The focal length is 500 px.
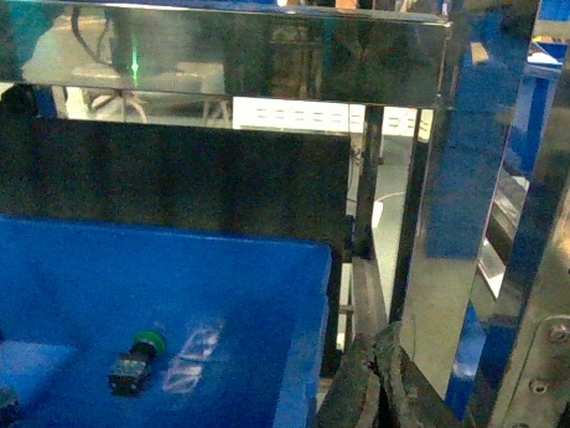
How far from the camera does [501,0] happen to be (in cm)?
20.5

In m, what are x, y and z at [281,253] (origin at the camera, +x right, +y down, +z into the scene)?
(-0.003, 0.043, 0.542)

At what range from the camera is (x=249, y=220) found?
0.558m

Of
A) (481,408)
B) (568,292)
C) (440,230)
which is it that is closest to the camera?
(440,230)

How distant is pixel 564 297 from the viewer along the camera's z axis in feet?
0.979

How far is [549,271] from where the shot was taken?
0.955 feet

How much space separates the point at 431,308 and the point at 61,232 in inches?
17.75

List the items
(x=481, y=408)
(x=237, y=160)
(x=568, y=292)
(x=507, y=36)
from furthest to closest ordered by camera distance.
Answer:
(x=237, y=160) → (x=481, y=408) → (x=568, y=292) → (x=507, y=36)

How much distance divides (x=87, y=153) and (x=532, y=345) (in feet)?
1.566

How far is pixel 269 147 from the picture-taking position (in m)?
0.529

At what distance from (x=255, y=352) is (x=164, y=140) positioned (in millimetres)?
262

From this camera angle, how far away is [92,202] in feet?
1.912

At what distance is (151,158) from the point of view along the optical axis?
55.4 centimetres

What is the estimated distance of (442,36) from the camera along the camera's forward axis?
8.12 inches

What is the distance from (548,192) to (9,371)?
0.593 metres

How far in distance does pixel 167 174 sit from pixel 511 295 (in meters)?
0.375

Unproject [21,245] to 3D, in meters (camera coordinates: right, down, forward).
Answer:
(-0.298, 0.036, 0.594)

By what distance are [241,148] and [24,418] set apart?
14.02 inches

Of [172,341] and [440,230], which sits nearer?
[440,230]

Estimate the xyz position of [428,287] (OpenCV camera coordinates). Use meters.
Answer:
(0.080, 0.041, 0.272)

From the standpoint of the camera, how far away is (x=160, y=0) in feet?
0.753

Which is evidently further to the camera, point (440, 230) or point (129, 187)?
point (129, 187)
